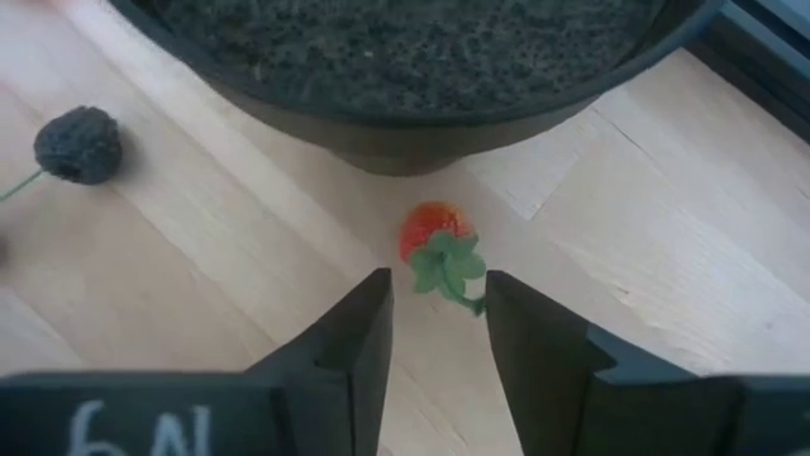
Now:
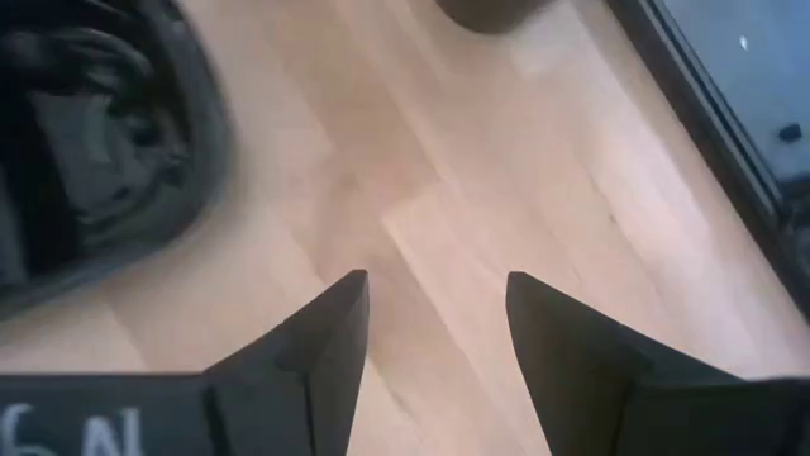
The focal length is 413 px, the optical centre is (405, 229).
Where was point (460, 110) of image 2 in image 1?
[417, 335]
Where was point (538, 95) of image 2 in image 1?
[554, 241]
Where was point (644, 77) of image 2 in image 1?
[749, 115]
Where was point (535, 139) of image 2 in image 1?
hidden
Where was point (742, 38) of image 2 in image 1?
out of view
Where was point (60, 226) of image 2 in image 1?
out of view
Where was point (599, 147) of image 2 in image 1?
[700, 293]
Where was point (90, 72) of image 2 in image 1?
out of view
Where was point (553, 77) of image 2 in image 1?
[573, 194]
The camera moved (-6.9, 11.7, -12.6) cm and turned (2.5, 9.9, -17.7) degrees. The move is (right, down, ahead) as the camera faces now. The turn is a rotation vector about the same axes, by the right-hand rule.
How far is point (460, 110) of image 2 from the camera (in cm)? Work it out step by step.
Match in image 1: (417, 335)
Lens distortion: small
With the camera's turn undone = (417, 335) rotated by (-2.5, -9.9, 17.7) degrees = (309, 344)
Parallax in y = 344 − 110 = 234 px
Pixels from centre = 344 − 229 = 115 px
Depth = (focal length × move down − pixels from centre × move ahead) ÷ parallax = (413 × 11.7 − 115 × (-12.6)) ÷ 234 = (4832.1 − (-1449)) ÷ 234 = 6281.1 ÷ 234 = 26.8 cm
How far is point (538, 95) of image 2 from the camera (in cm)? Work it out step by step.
Match in image 1: (554, 241)
Lens distortion: small
With the camera's turn undone = (554, 241) rotated by (-2.5, -9.9, 17.7) degrees = (466, 290)
Parallax in y = 290 − 95 = 195 px
Pixels from centre = 290 − 229 = 61 px
Depth = (focal length × move down − pixels from centre × move ahead) ÷ parallax = (413 × 11.7 − 61 × (-12.6)) ÷ 195 = (4832.1 − (-768.6)) ÷ 195 = 5600.7 ÷ 195 = 28.7 cm
